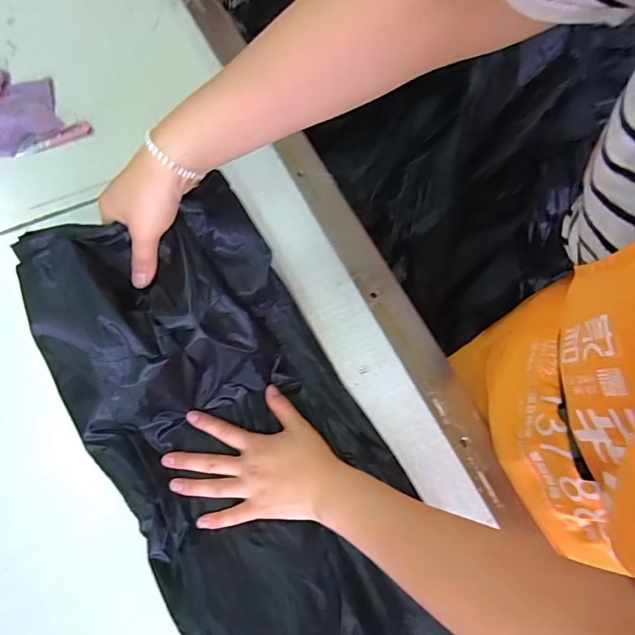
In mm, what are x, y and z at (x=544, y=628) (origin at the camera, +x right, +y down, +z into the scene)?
(122, 170, 246)

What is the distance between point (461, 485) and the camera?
44.8 centimetres

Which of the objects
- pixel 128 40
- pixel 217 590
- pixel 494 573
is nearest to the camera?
pixel 494 573

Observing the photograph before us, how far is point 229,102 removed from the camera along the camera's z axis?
31.7cm

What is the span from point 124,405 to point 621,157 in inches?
14.49

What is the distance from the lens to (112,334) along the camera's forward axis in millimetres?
335

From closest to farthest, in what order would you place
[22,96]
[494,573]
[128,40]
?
[494,573], [22,96], [128,40]

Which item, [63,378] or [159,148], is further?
[63,378]

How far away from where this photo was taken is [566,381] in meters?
0.310

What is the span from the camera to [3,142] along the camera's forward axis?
53.5 centimetres

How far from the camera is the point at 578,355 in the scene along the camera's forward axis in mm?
298

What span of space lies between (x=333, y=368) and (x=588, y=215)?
0.879ft

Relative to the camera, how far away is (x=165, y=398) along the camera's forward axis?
380 mm

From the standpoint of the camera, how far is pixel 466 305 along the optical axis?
0.792 m

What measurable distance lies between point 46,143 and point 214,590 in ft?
1.823

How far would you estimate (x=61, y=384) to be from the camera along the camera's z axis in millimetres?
386

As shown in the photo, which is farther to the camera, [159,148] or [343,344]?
[343,344]

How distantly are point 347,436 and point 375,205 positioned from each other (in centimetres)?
48.2

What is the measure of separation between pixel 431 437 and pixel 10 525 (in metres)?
0.423

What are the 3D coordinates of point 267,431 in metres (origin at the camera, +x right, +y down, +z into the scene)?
(-0.050, 0.114, 0.433)

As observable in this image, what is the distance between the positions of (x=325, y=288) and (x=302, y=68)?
245mm

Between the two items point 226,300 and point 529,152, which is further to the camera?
point 529,152

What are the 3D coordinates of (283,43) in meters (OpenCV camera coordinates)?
(-0.024, -0.178, 0.308)
